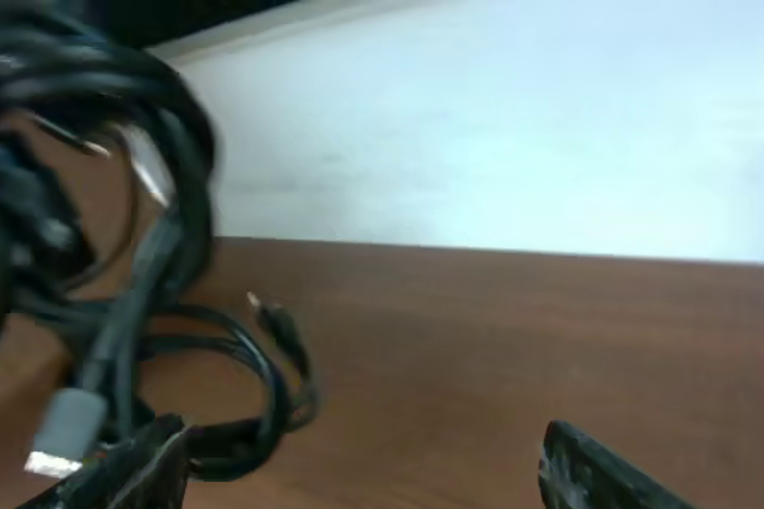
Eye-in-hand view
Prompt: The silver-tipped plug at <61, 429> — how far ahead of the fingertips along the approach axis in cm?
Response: 3.1 centimeters

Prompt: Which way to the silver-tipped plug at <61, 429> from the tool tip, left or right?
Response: left

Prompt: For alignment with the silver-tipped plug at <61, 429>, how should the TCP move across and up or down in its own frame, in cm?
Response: left by 8.5 centimeters, down by 2.5 centimeters

